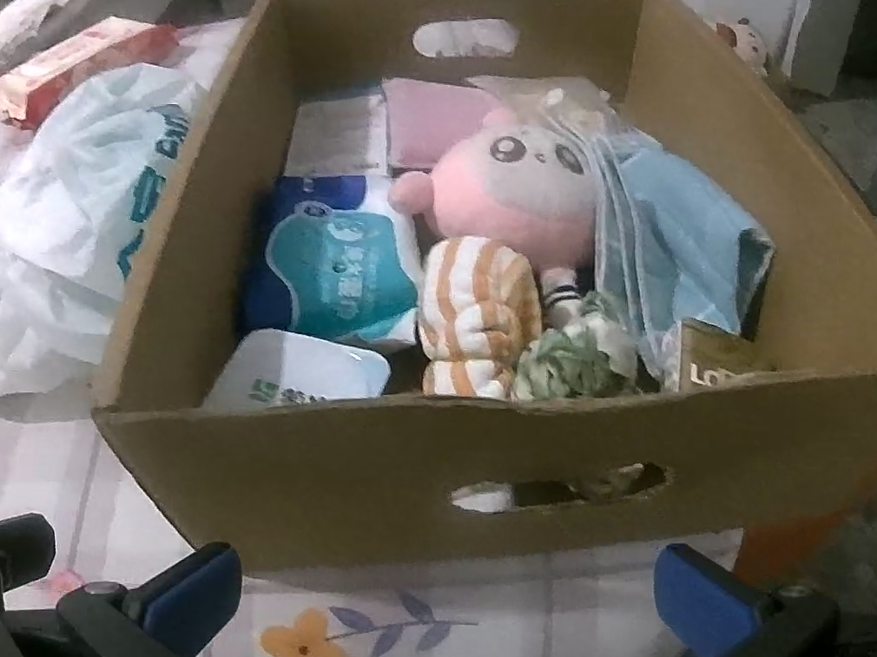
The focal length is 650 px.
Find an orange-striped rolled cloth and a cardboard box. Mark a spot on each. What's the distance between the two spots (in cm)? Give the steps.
Orange-striped rolled cloth: at (480, 312), depth ≈ 26.4 cm
Cardboard box: at (576, 469), depth ≈ 20.6 cm
Difference across the image ≈ 6.4 cm
Depth difference = 26.4 - 20.6 = 5.8 cm
Straight-line distance = √(difference across the image² + depth difference²) = √(6.4² + 5.8²) = 8.6 cm
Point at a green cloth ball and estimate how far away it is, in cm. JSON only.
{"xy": [576, 364], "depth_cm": 24.1}
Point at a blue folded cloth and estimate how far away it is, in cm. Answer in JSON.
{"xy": [689, 234], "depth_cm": 33.0}
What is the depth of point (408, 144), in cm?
39.4
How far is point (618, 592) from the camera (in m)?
0.28
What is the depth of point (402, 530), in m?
0.24
